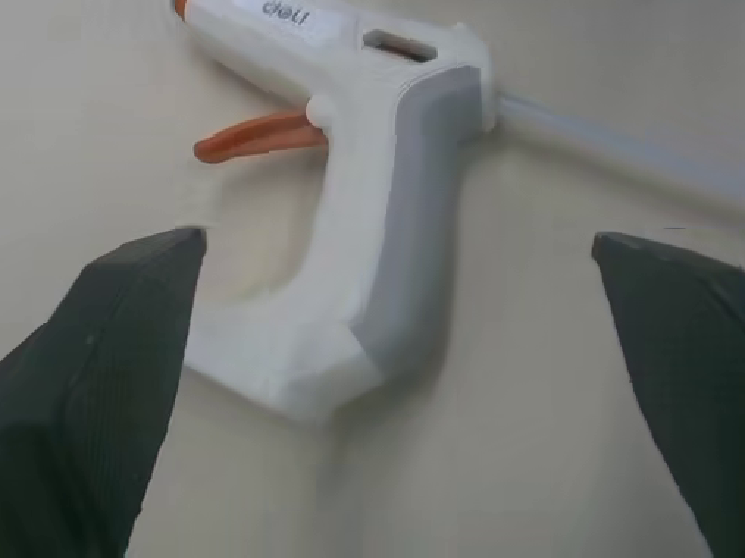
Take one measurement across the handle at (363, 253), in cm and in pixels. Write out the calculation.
Physical size ≈ 10.2 cm
Edge pixels: (260, 405), (479, 85)
Size in the image = √((479 − 260)² + (405 − 85)²) = 388 px
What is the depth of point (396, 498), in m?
0.147
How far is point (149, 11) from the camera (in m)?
0.253
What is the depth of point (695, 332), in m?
0.073
